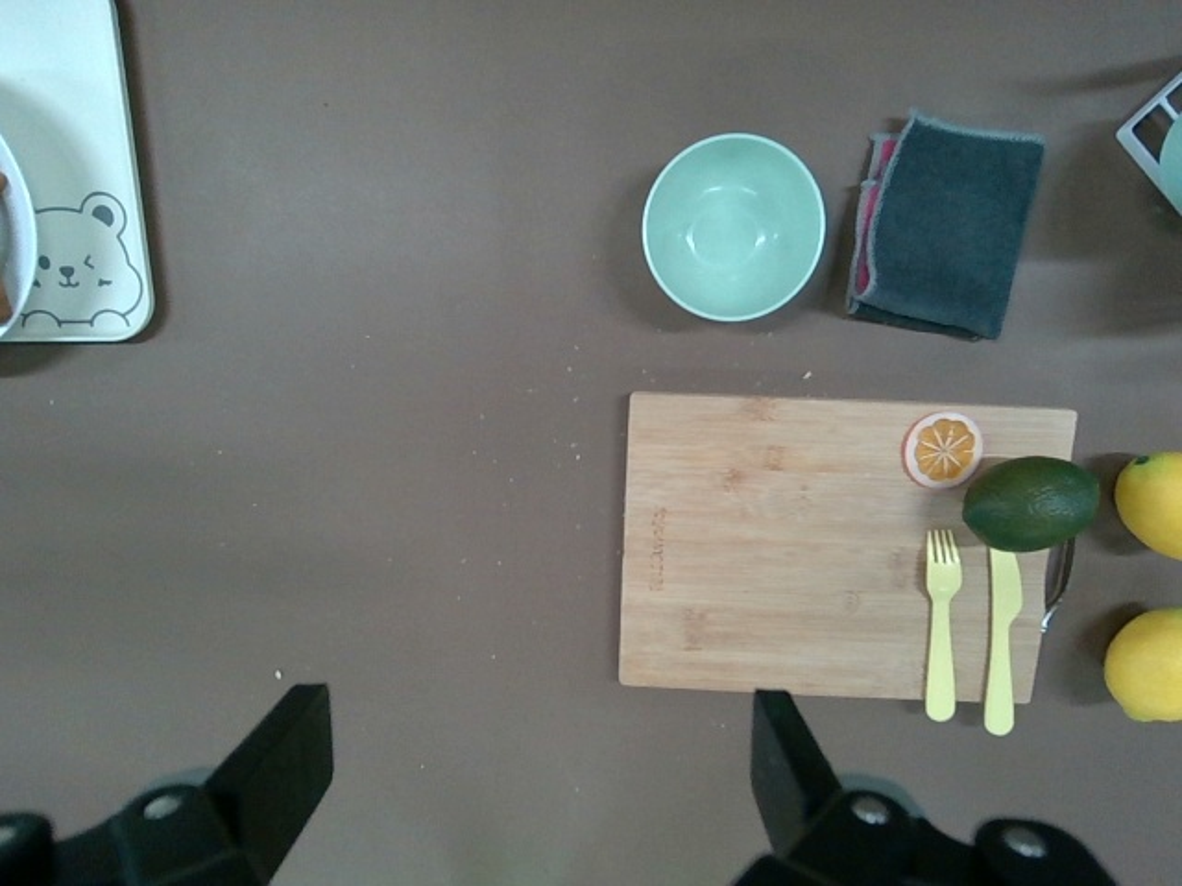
> Could the gripper sweep through the whole right half of the photo and hit the orange slice at pixel column 946, row 443?
Yes.
> Suppose you set the orange slice at pixel column 946, row 443 and the green bowl at pixel column 732, row 229 one over the other. Which one could fully conceal the other beneath it, the orange slice at pixel column 946, row 443 or the green bowl at pixel column 732, row 229?
The green bowl.
> Looking at a transparency of this image from its reverse side, is the orange slice at pixel column 946, row 443 to the right or left?
Left.
